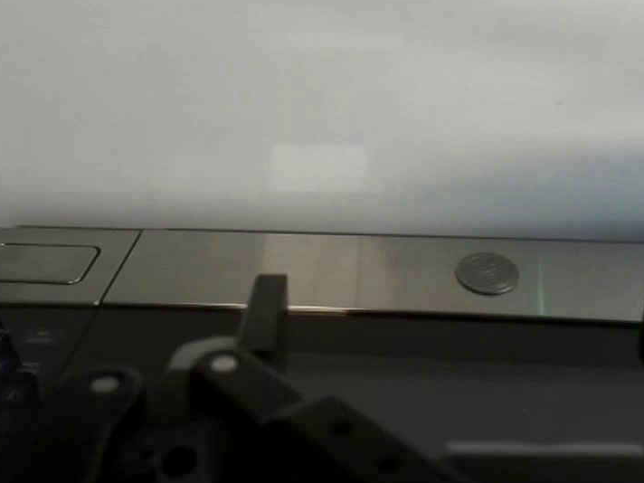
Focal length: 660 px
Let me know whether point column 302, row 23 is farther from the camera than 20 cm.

yes

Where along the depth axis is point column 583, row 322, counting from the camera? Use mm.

roughly 313 mm

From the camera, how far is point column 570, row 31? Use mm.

roughly 309 mm

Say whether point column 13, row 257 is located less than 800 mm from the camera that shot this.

yes

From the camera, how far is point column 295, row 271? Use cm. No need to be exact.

roughly 35 cm

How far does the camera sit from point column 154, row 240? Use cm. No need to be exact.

roughly 39 cm

